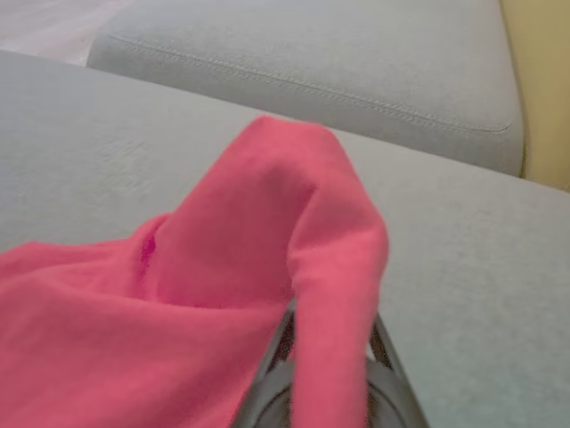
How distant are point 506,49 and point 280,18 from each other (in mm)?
368

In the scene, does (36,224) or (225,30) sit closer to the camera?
(36,224)

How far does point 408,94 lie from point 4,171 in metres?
0.399

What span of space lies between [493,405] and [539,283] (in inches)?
3.49

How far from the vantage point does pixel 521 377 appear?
0.171m

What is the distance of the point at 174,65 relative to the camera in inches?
21.47

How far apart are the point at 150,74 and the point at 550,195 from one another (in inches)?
17.69

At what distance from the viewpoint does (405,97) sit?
1.642 ft

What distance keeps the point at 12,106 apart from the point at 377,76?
1.179ft

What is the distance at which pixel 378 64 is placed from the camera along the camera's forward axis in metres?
0.530

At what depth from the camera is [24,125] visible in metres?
0.292

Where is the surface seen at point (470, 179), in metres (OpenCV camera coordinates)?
(0.133, -0.025, 0.310)

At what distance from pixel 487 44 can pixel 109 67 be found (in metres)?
0.526

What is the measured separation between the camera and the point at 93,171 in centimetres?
25.8

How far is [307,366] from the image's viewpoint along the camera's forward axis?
0.076 m

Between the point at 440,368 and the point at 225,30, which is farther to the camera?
the point at 225,30

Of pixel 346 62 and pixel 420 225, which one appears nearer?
pixel 420 225

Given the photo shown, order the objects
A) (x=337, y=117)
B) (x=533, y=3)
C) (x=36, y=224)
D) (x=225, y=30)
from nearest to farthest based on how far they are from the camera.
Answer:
(x=36, y=224) < (x=337, y=117) < (x=225, y=30) < (x=533, y=3)

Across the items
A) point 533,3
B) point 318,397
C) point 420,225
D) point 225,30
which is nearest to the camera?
point 318,397

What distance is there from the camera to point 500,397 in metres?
0.164

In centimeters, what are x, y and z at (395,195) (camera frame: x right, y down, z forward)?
(6.9, -1.1, 27.3)

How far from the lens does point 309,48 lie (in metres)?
0.542

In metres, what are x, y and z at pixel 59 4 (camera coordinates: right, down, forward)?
(-0.767, -0.708, 1.649)
